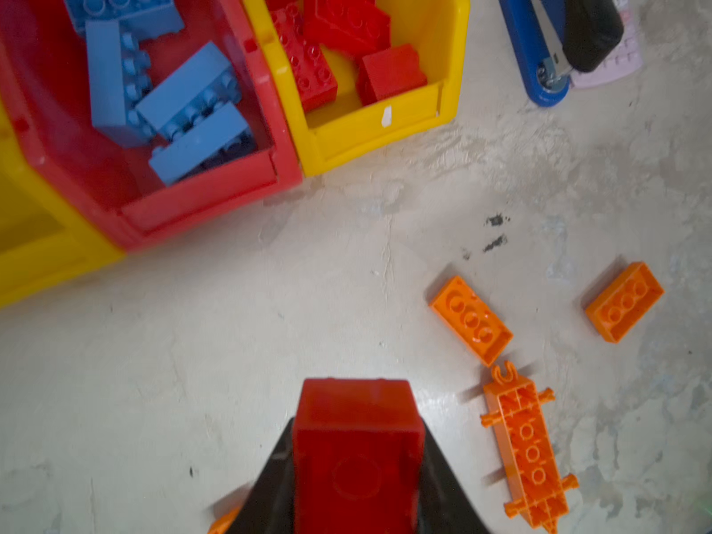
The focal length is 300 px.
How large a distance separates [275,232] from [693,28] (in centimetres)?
43.4

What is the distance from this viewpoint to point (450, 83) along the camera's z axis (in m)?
0.197

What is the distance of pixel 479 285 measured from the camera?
24.9 cm

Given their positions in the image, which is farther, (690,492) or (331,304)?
(690,492)

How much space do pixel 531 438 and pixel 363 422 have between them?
22.3cm

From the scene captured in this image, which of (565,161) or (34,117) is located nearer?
(34,117)

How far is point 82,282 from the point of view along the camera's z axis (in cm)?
20.9

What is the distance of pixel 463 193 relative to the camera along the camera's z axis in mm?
249

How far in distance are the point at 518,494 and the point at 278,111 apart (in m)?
0.300

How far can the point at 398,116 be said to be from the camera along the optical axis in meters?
0.200

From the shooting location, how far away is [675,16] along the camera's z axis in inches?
11.06

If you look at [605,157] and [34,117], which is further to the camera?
[605,157]

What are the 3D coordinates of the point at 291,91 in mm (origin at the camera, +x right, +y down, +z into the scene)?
(-35, -89, 158)

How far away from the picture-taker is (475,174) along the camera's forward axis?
25.0cm

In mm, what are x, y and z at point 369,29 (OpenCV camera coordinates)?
(10, -159, 210)

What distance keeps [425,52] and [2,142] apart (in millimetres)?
241

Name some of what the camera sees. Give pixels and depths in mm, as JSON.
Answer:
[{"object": "small red plastic studded brick", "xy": [357, 444], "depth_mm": 71}]

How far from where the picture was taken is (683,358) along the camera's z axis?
0.897 feet
